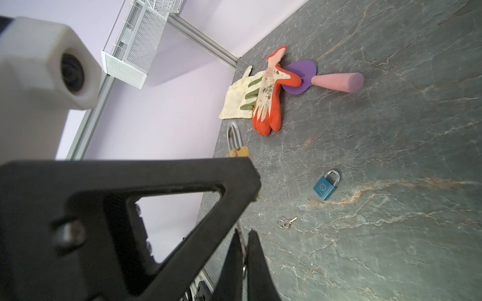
For the blue padlock to end up horizontally centred in the image, which way sideways does it need to move?
Left.

Using the wrist camera's axes, express the position of the blue padlock at pixel (323, 187) relative to the thin metal key at pixel (285, 224) as left/right, up/down and forward/back distances. Measure in inches.
1.8 in right, 2.8 in up, 1.9 in back.

